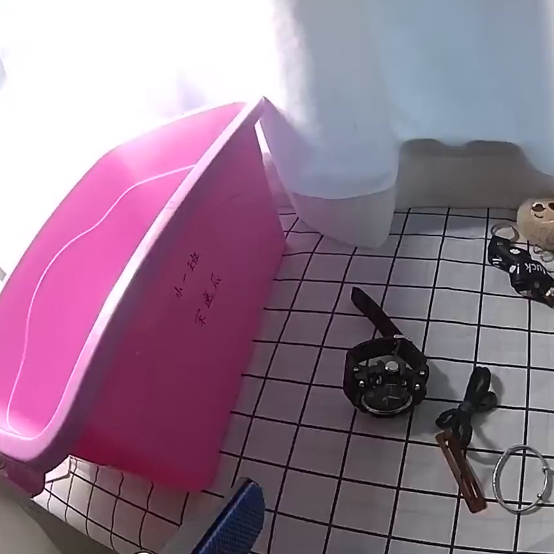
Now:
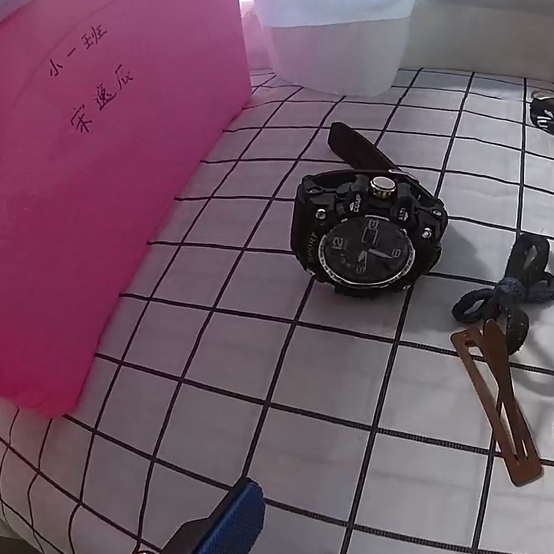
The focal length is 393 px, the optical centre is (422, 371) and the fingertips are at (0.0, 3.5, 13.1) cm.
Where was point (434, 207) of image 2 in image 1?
[421, 367]
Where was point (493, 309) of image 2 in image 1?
[456, 422]
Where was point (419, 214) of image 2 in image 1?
[412, 378]
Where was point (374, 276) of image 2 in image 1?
[392, 407]
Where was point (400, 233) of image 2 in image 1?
[403, 389]
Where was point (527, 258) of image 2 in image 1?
[477, 385]
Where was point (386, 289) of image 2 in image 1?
[399, 413]
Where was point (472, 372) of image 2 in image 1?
[447, 456]
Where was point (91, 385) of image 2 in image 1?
[221, 471]
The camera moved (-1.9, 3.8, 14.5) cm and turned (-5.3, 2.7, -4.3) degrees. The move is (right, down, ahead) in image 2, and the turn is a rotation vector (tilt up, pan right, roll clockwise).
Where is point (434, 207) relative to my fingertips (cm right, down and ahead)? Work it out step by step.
Match in image 1: (421, 367)
Lens distortion: too large to triangulate
Depth by eye: about 15.8 cm
Right of the camera: about 0.6 cm
Down from the camera: about -7.0 cm
Offset = (right, down, depth) - fingertips = (0.6, -7.0, 15.8) - (0.0, 3.5, 13.1) = (0.6, -10.5, 2.7) cm
Between the fingers? no
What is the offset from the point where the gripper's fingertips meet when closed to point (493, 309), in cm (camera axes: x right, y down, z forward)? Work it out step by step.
Match in image 1: (456, 422)
Lens distortion: small
With the camera's turn undone = (456, 422) rotated by (5.3, -2.7, 4.3) degrees = (435, 387)
Parallax in y = 387 - 309 = 78 px
Pixels from centre = 387 - 371 = 16 px
Depth = (focal length * move down - pixels from centre * move ahead) / parallax = (393 * 3.8 - 16 * 14.5) / 78 = (1493.4 - 232) / 78 = 1261.4 / 78 = 16.2 cm
Right of the camera = (x - centre x) * depth / focal length = (493 - 422) * 16.2 / 393 = 2.9 cm
Down from the camera = (y - centre y) * depth / focal length = (309 - 371) * 16.2 / 393 = -2.6 cm
Offset = (right, down, depth) - fingertips = (2.9, -2.6, 16.2) - (0.0, 3.5, 13.1) = (2.9, -6.1, 3.1) cm
Between the fingers? no
